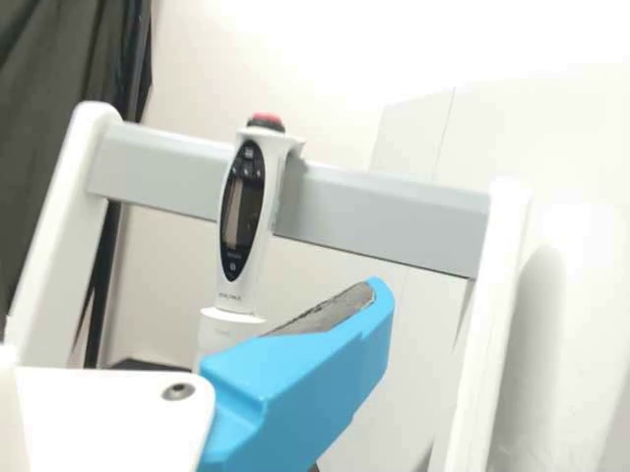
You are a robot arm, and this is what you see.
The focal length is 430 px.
- Say the depth of the point at 129,90. (Unit: centimetres) A rough figure will do.
- 107 cm
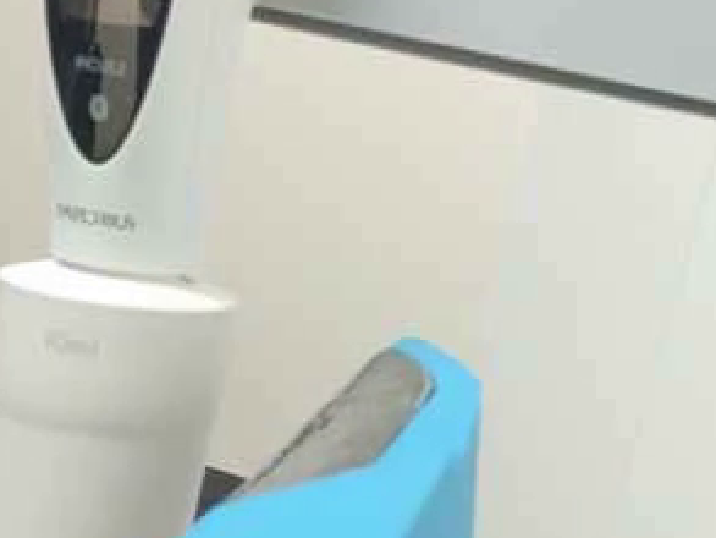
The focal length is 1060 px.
- Say the depth of the point at 663,67. (Unit: centimetres) A rough figure will do.
- 17 cm
